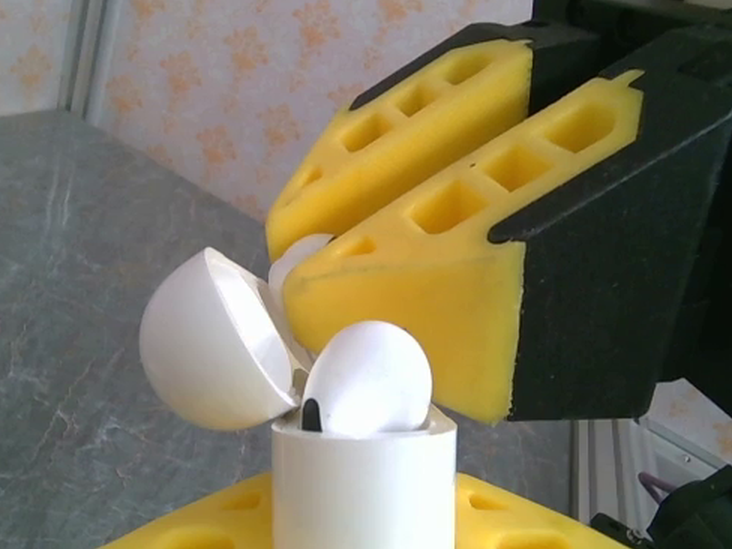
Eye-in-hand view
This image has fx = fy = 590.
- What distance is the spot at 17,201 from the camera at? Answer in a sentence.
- That's 53.6cm.
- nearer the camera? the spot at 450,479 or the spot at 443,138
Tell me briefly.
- The spot at 450,479.
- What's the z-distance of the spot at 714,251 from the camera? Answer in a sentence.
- I'd estimate 10.3cm.
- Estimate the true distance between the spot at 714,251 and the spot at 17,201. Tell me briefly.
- roughly 58.1cm
